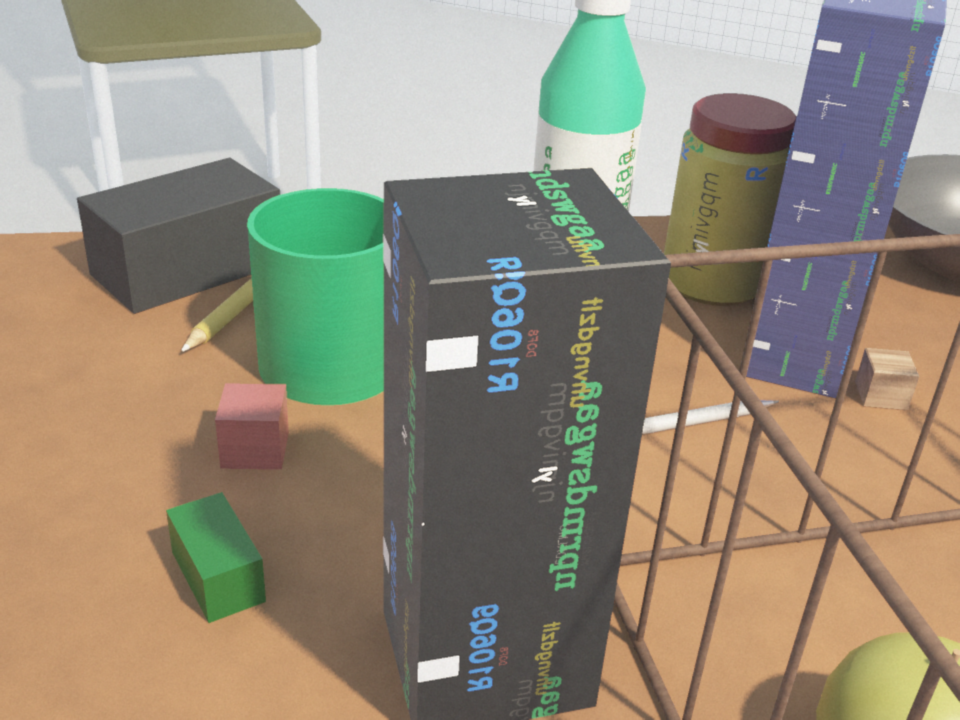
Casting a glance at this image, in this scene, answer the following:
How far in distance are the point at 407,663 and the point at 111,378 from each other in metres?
0.265

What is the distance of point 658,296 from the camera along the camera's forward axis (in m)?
0.312

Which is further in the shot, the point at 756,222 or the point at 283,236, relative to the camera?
the point at 756,222

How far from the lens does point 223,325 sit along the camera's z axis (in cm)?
61.7

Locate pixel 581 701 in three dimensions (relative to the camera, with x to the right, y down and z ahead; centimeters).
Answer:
(3.8, 12.9, 41.0)

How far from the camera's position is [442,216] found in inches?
12.67

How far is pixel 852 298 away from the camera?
1.838 ft

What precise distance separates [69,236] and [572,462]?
0.481m

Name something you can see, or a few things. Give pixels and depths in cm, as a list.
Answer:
- block (216, 557): 43.6 cm

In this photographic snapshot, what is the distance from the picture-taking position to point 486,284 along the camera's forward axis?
0.295 m

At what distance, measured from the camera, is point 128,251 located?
1.992 feet

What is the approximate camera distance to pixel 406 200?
32.9 centimetres

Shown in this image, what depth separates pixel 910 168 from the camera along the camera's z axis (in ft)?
2.497

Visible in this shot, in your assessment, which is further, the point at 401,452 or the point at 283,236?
the point at 283,236

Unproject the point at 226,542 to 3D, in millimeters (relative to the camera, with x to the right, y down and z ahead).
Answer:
(-104, 75, 443)

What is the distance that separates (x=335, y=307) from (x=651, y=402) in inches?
6.98

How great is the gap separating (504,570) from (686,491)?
7.39 inches

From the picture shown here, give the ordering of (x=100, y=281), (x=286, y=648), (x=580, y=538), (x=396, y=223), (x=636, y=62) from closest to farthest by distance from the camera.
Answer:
(x=396, y=223), (x=580, y=538), (x=286, y=648), (x=636, y=62), (x=100, y=281)
